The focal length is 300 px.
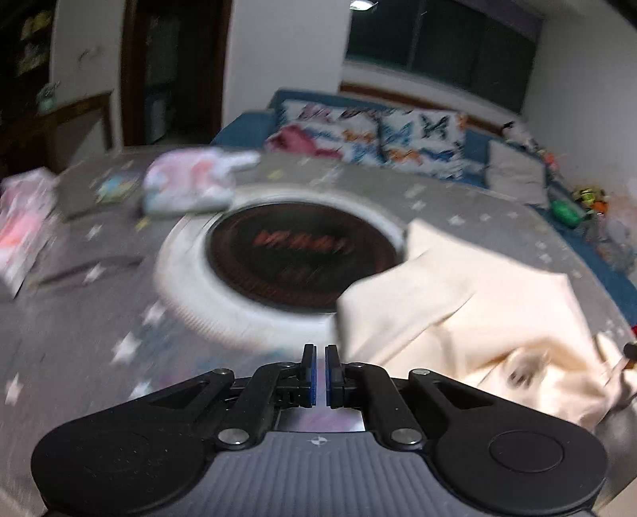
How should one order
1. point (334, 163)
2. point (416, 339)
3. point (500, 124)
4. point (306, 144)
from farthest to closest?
point (500, 124)
point (306, 144)
point (334, 163)
point (416, 339)

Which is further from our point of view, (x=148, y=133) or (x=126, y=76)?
(x=148, y=133)

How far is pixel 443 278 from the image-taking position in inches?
12.31

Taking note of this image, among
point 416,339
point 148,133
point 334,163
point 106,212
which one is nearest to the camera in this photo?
point 416,339

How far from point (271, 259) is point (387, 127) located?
169.1cm

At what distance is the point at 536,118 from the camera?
6.722 feet

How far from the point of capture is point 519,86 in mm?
2040

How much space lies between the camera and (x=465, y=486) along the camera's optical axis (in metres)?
0.039

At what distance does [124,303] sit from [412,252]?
0.317 m

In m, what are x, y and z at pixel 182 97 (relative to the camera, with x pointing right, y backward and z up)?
(-1.649, -2.759, 2.187)

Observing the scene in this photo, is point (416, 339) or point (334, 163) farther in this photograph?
point (334, 163)

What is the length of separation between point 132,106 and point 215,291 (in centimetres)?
234.0

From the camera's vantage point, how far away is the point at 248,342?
0.730ft

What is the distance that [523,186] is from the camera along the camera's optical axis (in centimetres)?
172.6

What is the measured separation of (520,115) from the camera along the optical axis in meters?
2.190

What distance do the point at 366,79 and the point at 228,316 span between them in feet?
7.779

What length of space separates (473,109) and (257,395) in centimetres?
287.2

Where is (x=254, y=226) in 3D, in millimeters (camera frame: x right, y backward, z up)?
(-81, -351, 66)

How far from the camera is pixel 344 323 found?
0.240 m

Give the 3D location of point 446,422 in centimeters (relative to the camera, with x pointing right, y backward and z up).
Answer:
(3.1, -6.2, -3.5)

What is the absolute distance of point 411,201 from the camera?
18.42 inches

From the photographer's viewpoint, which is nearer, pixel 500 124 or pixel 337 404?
pixel 337 404

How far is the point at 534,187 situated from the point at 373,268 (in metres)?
2.214
